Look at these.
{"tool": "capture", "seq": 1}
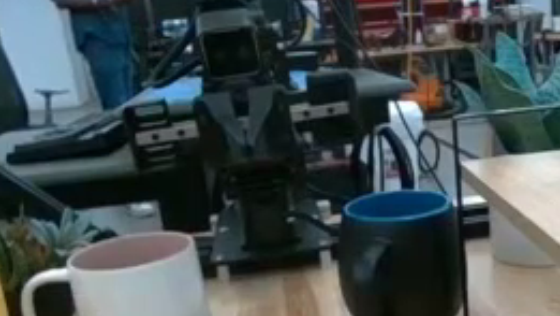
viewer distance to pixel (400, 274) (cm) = 51.9
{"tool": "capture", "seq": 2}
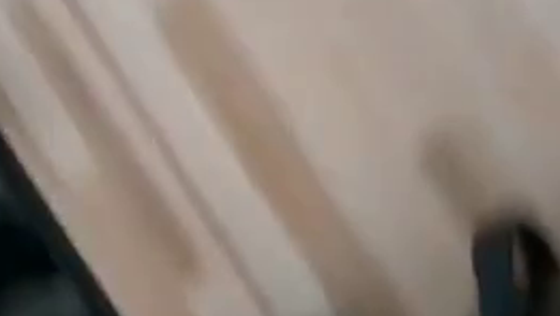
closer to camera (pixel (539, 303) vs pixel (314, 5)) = pixel (539, 303)
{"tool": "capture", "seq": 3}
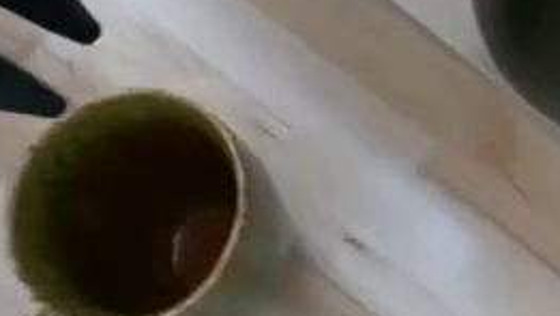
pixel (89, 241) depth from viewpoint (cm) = 33.3
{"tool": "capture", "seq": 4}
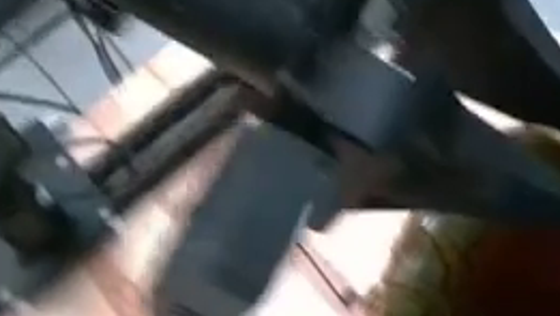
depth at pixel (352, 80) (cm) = 15.8
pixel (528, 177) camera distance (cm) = 18.1
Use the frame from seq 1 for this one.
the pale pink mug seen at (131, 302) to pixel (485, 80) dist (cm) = 38.6
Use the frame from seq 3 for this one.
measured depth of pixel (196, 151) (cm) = 34.2
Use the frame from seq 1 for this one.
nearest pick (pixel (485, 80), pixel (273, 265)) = pixel (485, 80)
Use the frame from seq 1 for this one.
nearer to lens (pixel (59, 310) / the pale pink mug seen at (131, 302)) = pale pink mug seen at (131, 302)
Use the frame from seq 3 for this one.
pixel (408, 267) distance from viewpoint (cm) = 36.4
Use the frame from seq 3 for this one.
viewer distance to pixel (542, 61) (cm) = 16.6
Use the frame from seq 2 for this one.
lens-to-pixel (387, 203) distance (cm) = 35.0
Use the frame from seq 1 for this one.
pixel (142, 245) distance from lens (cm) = 64.2
